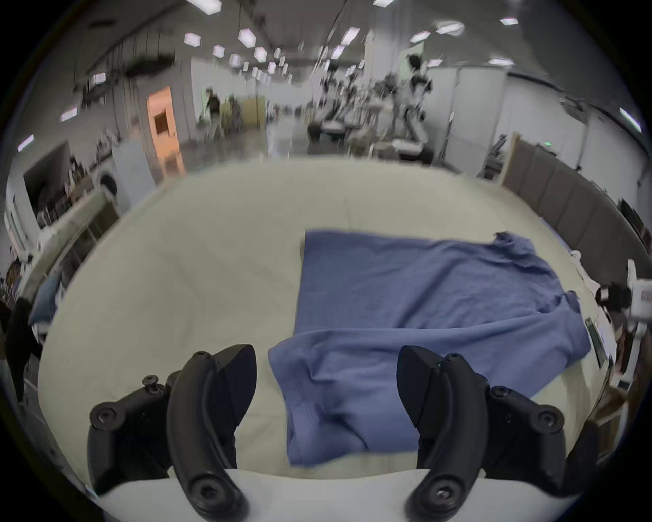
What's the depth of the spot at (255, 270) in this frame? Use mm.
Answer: Roughly 354 millimetres.
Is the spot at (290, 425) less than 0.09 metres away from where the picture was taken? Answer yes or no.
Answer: No
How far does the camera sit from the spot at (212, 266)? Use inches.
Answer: It's 14.1 inches away.
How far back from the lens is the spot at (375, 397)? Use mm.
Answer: Roughly 192 millimetres.
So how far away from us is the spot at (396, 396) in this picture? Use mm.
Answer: About 191 millimetres.
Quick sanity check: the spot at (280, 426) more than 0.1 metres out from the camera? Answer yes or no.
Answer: Yes
